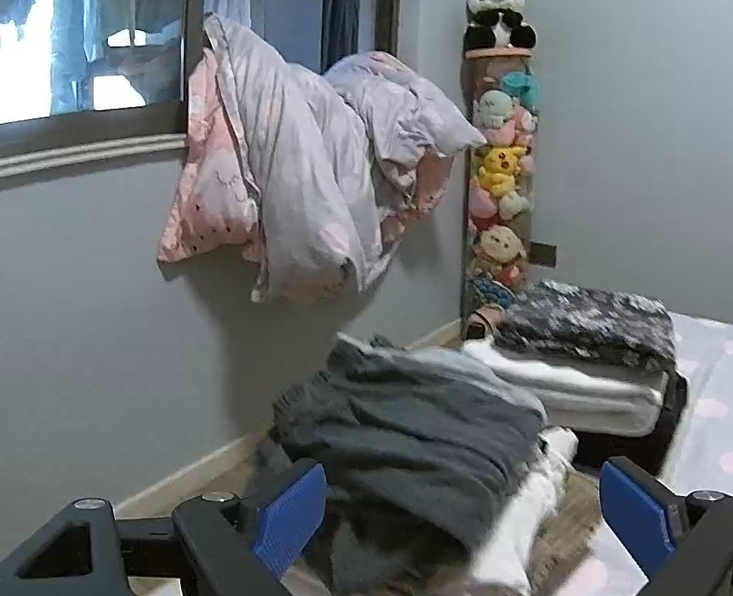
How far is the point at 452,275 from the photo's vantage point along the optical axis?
2.421 m

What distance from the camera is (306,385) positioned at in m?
0.518

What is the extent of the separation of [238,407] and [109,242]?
24.42 inches

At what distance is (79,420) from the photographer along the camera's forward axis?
1.213m

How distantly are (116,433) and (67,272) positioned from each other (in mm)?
405

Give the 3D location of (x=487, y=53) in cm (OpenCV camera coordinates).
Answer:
(42.4, -92.3, 203.4)

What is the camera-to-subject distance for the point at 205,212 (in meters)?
1.292

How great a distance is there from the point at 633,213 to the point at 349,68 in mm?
1183

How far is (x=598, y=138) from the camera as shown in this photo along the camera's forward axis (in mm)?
2084

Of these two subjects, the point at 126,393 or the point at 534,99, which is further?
the point at 534,99

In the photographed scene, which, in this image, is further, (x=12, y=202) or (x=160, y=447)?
(x=160, y=447)

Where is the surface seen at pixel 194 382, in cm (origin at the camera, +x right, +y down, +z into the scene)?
(-45.1, 21.0, 146.8)

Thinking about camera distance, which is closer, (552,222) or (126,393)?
(126,393)

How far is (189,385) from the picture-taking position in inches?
57.44

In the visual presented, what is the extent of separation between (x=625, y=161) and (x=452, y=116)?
75.9 cm

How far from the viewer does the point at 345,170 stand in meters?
1.462

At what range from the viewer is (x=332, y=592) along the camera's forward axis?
38.6 centimetres

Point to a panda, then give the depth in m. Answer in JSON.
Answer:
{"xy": [498, 12], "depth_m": 2.036}
